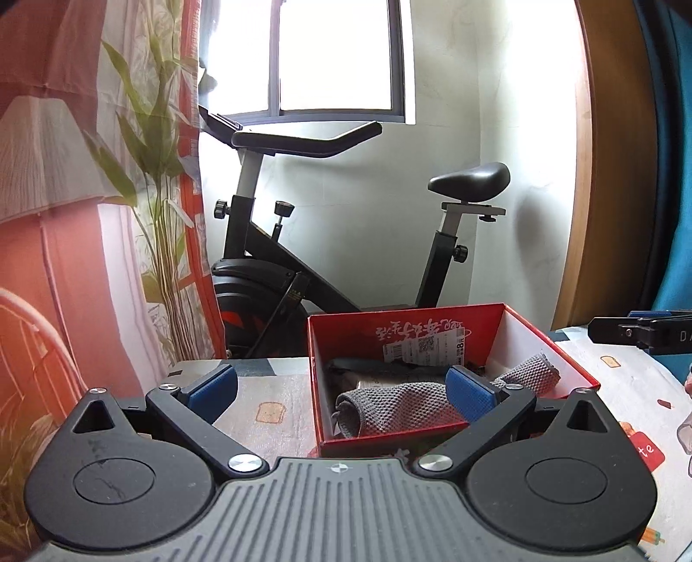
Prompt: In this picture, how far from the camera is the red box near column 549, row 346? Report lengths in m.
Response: 0.353

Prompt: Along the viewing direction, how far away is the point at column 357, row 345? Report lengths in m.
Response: 0.452

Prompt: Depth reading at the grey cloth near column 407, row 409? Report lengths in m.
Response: 0.302

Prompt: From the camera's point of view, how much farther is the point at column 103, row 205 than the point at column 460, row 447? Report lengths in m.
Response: 0.259

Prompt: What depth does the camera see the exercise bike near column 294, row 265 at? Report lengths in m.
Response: 0.899

